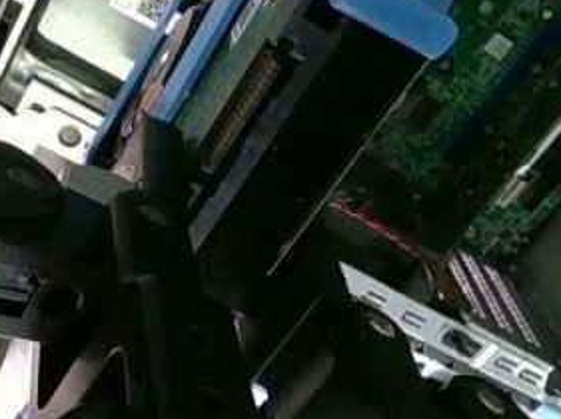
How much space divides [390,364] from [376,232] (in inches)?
9.85

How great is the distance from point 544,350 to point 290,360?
0.356 m

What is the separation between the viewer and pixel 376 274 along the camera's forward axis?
36.3 centimetres

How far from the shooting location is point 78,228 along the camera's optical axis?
11.1 centimetres

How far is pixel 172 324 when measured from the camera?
89 mm

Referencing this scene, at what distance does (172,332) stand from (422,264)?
30.2 cm

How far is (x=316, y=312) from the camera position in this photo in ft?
0.421

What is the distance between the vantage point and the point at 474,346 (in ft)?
1.244

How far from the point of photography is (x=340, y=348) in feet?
0.389

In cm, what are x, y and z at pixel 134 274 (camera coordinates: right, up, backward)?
(-1.8, -0.8, -9.8)

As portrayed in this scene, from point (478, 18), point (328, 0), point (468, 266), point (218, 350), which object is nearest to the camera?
point (218, 350)

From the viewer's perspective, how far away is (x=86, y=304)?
0.109 metres

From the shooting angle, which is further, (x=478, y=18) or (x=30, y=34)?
(x=478, y=18)

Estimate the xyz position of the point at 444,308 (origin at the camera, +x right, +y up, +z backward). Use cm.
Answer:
(7.5, -4.7, -38.1)

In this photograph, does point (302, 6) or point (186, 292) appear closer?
point (186, 292)

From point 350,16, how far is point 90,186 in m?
0.047

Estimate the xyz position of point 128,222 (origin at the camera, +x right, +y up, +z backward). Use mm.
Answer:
(-21, -2, -109)

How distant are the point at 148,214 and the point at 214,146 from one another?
27 millimetres

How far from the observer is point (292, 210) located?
0.443 feet

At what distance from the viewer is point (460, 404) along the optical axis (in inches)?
4.60

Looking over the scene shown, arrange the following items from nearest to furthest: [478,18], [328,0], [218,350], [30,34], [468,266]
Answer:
[218,350], [328,0], [30,34], [478,18], [468,266]
